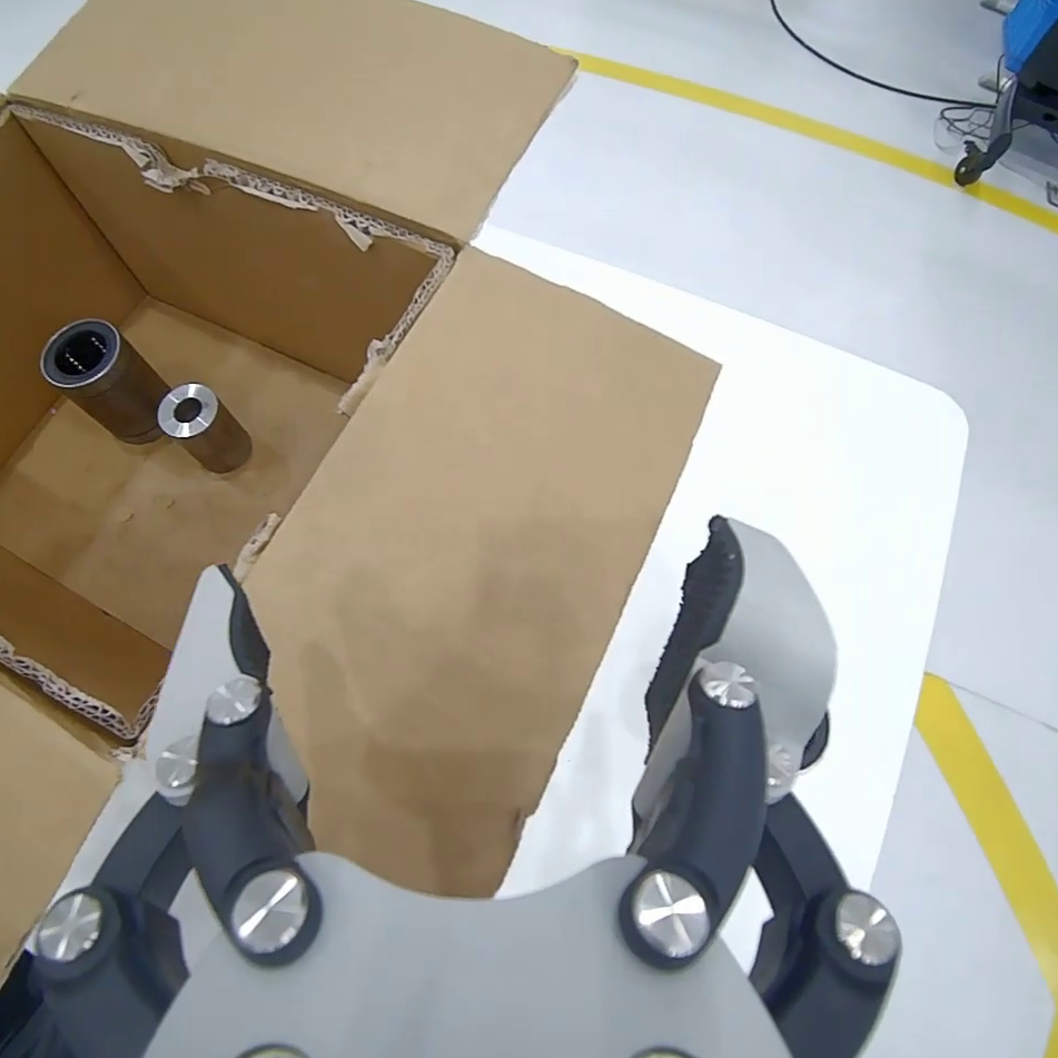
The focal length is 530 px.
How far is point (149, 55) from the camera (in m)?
0.261
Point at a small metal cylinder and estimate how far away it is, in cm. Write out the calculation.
Position in the image: (90, 362)
Edges: (85, 411), (134, 350)
Size in the image = √((134 − 85)² + (411 − 350)²) = 78 px
True size ≈ 4.9 cm
Depth = focal length × true size ÷ size in the image = 530 × 4.9 ÷ 78 = 33.3 cm
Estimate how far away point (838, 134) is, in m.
1.436
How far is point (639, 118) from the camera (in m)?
1.429
